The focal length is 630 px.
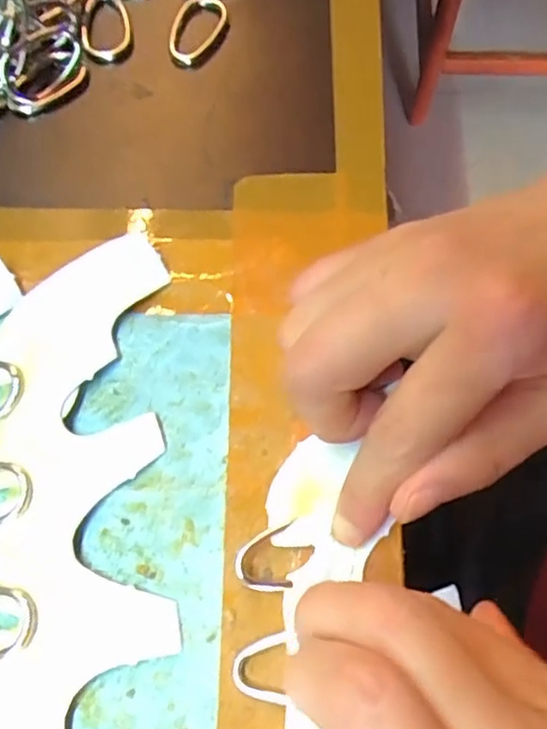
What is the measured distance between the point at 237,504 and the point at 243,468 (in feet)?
0.04

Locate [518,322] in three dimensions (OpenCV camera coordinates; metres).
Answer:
(0.059, -0.010, 0.150)

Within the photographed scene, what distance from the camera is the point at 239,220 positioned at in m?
0.23

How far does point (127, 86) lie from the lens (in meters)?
0.25

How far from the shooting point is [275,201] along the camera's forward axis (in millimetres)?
230

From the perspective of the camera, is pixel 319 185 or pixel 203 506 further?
pixel 319 185

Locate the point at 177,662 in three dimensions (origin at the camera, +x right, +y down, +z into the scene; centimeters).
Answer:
(-2.8, 8.6, 17.9)

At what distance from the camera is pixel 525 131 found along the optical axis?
128.3 centimetres

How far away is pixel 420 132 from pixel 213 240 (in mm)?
980

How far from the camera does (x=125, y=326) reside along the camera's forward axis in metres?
0.21

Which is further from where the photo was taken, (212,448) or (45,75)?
(45,75)

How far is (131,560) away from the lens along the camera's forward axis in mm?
190

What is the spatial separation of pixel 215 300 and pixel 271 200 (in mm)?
44

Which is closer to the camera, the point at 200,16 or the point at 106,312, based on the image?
the point at 106,312

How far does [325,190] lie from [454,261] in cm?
8.8

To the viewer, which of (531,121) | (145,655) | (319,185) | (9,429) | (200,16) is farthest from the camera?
(531,121)

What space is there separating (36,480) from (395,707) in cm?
12.8

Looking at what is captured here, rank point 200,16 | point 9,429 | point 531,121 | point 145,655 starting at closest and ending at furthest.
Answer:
point 145,655
point 9,429
point 200,16
point 531,121

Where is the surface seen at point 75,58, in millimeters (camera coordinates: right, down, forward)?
(-76, -119, 250)

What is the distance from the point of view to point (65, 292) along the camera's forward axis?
0.21m

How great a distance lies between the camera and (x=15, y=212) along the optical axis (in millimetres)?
232

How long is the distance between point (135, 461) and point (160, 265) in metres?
0.07

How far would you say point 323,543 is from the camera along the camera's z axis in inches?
7.32
